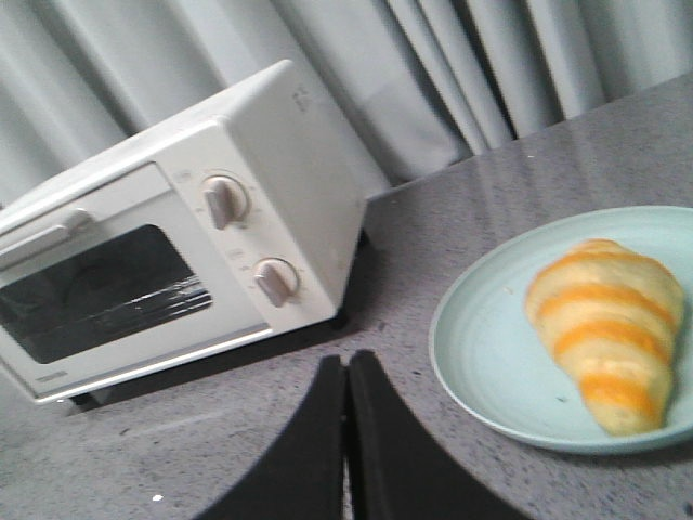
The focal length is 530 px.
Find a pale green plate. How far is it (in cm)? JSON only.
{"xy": [486, 358], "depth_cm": 34.6}
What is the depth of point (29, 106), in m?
0.740
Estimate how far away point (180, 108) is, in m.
0.718
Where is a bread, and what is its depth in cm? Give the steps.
Position in the image: (606, 324)
Edges: (566, 250), (670, 399)
Span in pixels = sqrt((670 - 566)^2 + (399 - 250)^2) = 182 px
Physical span ≈ 9.7 cm
Distance = focal length * physical span / span in pixels = 530 * 9.7 / 182 = 28.2 cm
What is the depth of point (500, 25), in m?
0.594
